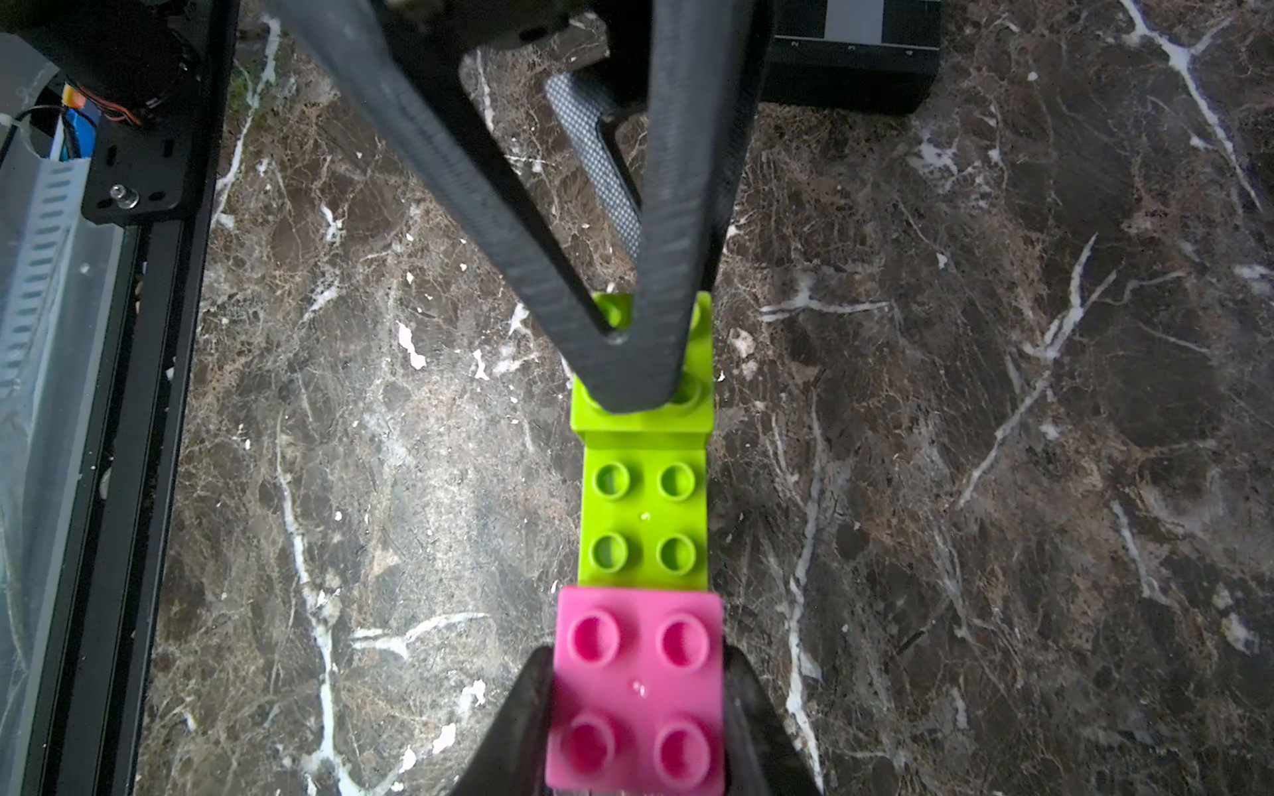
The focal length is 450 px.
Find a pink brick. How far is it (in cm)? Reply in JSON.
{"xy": [634, 736], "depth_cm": 7.8}
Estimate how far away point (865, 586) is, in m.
0.22
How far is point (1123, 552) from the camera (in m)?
0.21
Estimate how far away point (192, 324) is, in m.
0.28
